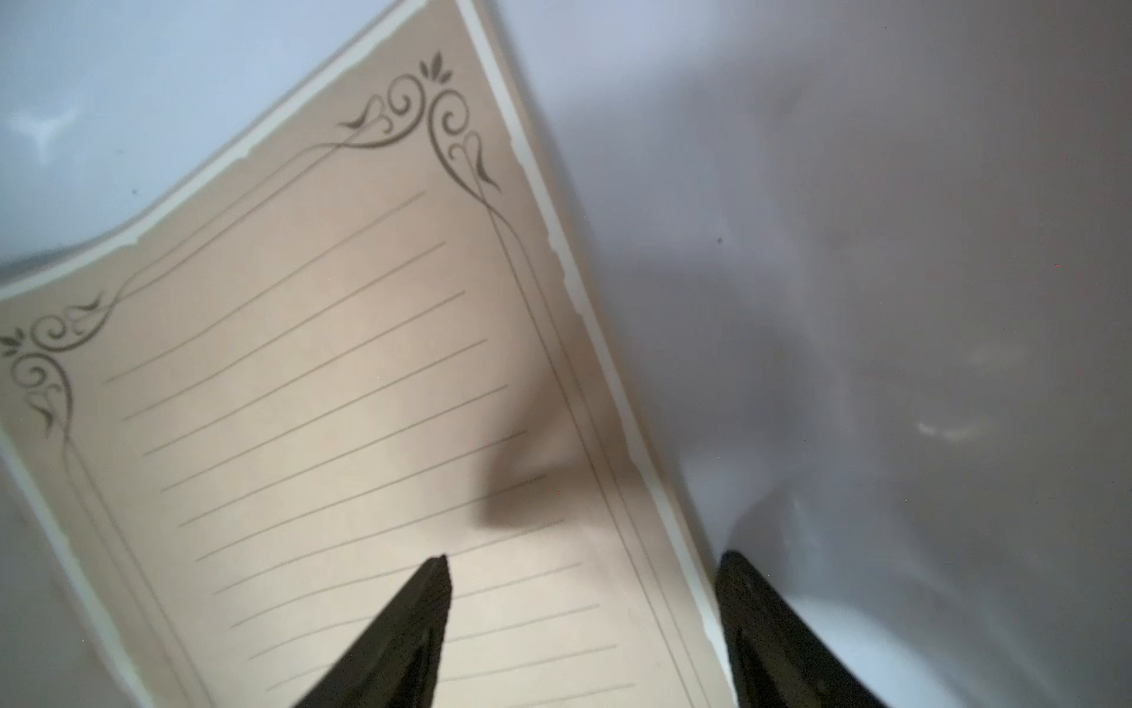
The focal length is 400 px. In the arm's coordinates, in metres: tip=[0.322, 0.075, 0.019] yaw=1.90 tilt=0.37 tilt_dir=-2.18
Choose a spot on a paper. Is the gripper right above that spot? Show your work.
Paper: at (308, 396)
Going straight down, the gripper lands at: (581, 560)
Gap right in the image ~ -0.078 m
Gap up in the image ~ 0.034 m
Image right, in the arm's axes = (cos(yaw), sin(yaw)) = (cos(1.90), sin(1.90)) = (-0.323, 0.946)
Image up, in the arm's axes = (-sin(yaw), cos(yaw)) = (-0.946, -0.323)
Move = gap right * image right + gap up * image up = -0.078 * (-0.323, 0.946) + 0.034 * (-0.946, -0.323) = (-0.007, -0.085) m
Goal = tip + move = (0.322, 0.075) + (-0.007, -0.085) = (0.315, -0.010) m
Distance to move = sqrt((-0.007)**2 + (-0.085)**2) = 0.085 m
Lined up (within 0.02 m)? 0.085 >= 0.02, so no
